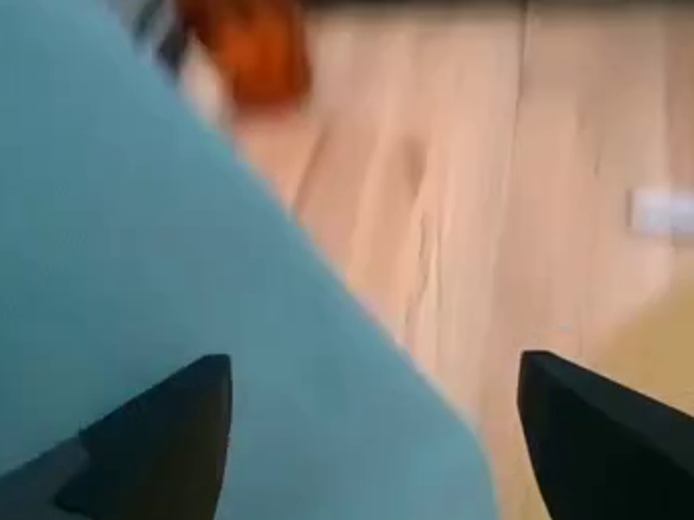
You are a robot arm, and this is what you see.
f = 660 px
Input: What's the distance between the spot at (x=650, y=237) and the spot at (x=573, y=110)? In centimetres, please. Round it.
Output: 10 centimetres
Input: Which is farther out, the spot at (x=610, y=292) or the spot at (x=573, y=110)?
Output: the spot at (x=573, y=110)
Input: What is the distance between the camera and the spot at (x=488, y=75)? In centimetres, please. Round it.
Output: The camera is 45 centimetres from the spot at (x=488, y=75).
